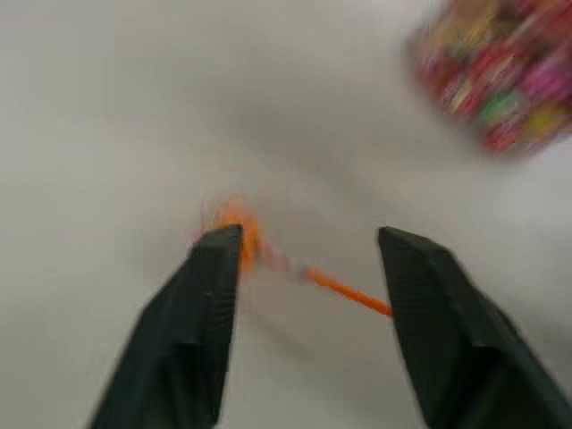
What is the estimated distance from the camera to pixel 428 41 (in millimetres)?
234

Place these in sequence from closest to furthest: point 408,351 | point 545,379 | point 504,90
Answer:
point 545,379, point 408,351, point 504,90

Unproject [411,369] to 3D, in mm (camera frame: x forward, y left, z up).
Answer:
(78, -30, -34)

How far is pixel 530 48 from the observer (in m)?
0.191

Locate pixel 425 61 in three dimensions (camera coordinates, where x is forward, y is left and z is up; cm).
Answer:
(23.6, -10.0, 10.6)

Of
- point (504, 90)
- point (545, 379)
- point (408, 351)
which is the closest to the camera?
point (545, 379)

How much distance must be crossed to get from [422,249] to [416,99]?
0.200 meters

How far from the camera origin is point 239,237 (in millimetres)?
92

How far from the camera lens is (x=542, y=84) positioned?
198 millimetres

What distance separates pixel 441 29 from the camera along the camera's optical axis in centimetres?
22.3

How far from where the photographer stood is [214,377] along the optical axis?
0.226 ft

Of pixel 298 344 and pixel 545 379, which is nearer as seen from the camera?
pixel 545 379

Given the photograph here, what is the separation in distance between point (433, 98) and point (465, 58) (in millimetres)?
32

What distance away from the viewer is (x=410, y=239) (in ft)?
0.280

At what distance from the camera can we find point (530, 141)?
22.5cm

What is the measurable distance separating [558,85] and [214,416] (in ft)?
0.793

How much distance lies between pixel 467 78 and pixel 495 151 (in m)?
0.056

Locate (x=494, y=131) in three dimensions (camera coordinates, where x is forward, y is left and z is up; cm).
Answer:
(23.0, -14.4, 5.7)

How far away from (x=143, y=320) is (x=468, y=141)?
25.0cm

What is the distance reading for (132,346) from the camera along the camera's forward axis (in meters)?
0.062

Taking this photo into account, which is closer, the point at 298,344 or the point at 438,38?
the point at 298,344

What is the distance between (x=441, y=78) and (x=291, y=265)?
0.176m
